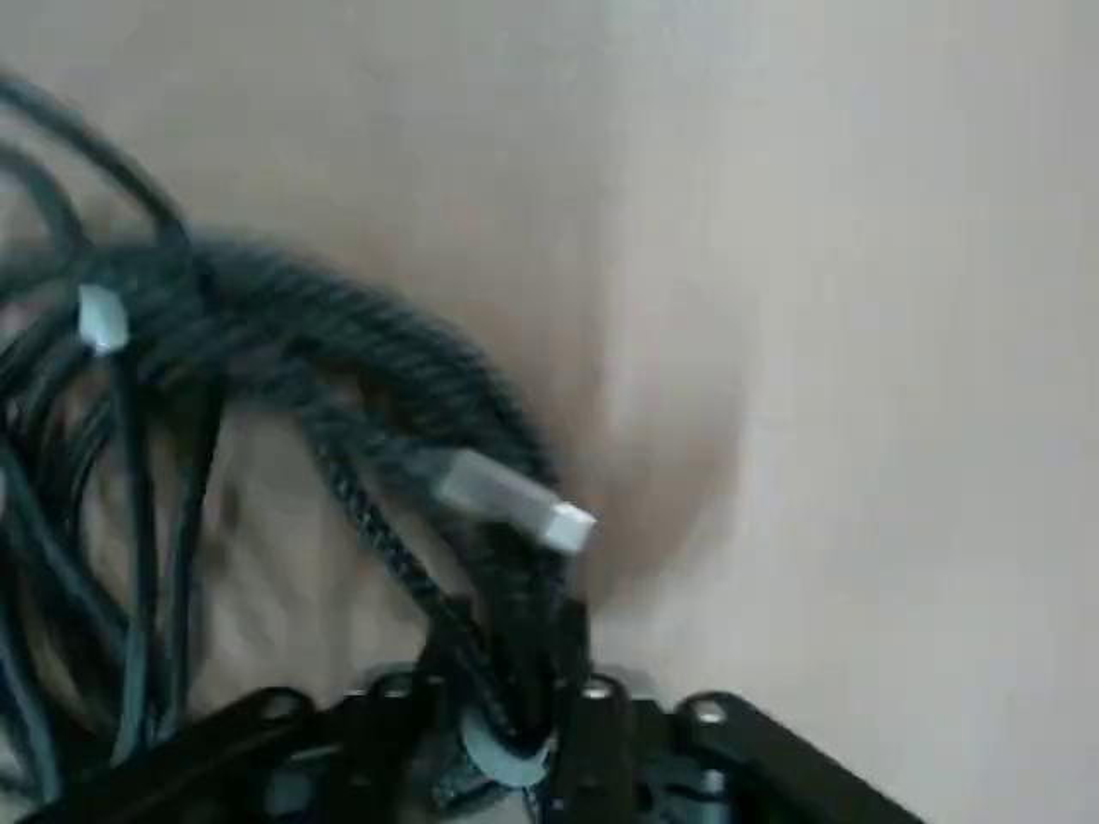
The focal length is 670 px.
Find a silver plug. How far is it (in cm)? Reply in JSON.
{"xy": [516, 498], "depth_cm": 11.9}
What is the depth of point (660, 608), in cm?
15.2
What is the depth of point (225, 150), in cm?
13.0
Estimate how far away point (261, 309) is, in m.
0.12
